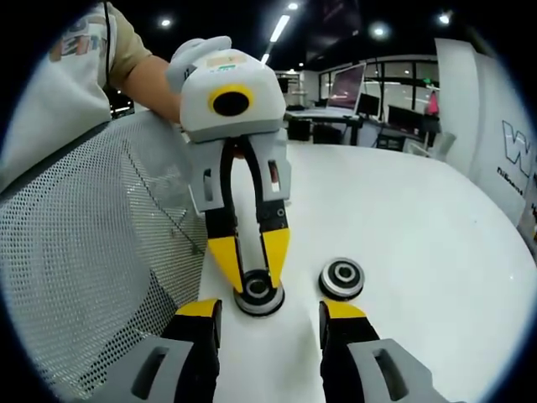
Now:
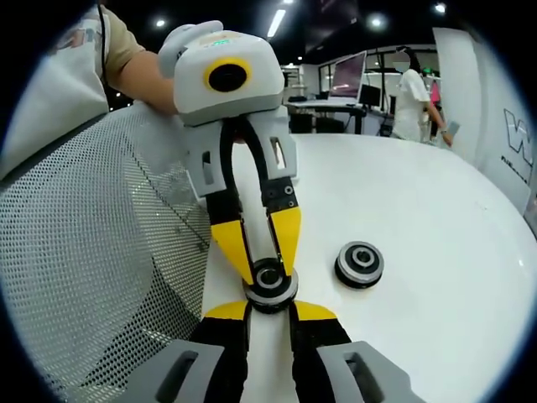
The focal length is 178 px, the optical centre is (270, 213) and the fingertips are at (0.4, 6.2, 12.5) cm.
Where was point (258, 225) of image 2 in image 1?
[250, 239]
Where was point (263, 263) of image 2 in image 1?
[253, 274]
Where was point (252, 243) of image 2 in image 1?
[244, 256]
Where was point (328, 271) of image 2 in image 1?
[312, 283]
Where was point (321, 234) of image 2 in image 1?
[308, 248]
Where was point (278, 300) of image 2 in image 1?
[264, 308]
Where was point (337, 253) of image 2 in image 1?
[321, 268]
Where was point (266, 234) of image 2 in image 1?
[257, 247]
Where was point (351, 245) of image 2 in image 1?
[334, 261]
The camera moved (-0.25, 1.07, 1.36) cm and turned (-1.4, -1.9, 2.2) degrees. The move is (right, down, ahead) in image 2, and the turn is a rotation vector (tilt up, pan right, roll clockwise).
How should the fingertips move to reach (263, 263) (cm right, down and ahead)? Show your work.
Match in image 1: (253, 274)
Lens distortion: small
With the camera's turn undone = (253, 274) rotated by (1.4, 1.9, -2.2) degrees = (261, 270)
Disparity in y = 270 - 263 = 7 px, too small to triangulate
Estimated depth ≈ 13.6 cm
Right of the camera = (x - centre x) · depth / focal length = (263 - 270) · 13.6 / 178 = -0.5 cm
Down from the camera = (y - centre y) · depth / focal length = (263 - 213) · 13.6 / 178 = 3.8 cm
Offset = (right, down, depth) - fingertips = (-0.5, 3.8, 13.6) - (0.4, 6.2, 12.5) = (-0.9, -2.4, 1.1) cm
Between the fingers? no
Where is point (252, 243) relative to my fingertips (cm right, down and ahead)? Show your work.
Match in image 1: (244, 256)
Lens distortion: small
With the camera's turn undone = (244, 256) rotated by (1.4, 1.9, -2.2) degrees = (252, 252)
Disparity in y = 252 - 243 = 9 px, too small to triangulate
Estimated depth ≈ 17.7 cm
Right of the camera ≈ -1.9 cm
Down from the camera ≈ 3.1 cm
Offset = (right, down, depth) - fingertips = (-1.9, 3.1, 17.7) - (0.4, 6.2, 12.5) = (-2.3, -3.1, 5.2) cm
Between the fingers? no
